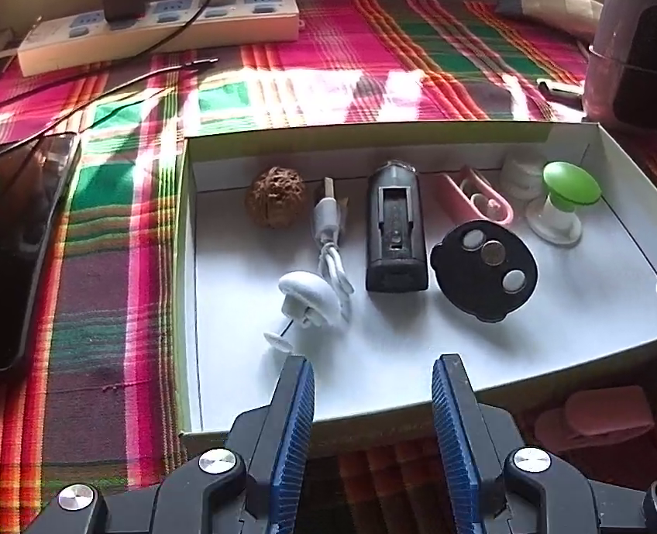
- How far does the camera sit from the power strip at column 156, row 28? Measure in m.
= 0.342
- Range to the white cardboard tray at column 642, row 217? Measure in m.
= 0.227
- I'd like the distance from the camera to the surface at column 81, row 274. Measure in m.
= 0.206
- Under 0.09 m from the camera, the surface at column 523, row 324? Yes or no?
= no
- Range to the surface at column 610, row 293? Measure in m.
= 0.211
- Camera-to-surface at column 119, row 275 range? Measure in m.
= 0.207
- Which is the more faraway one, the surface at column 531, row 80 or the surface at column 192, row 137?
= surface at column 531, row 80
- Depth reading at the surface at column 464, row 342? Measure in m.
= 0.192
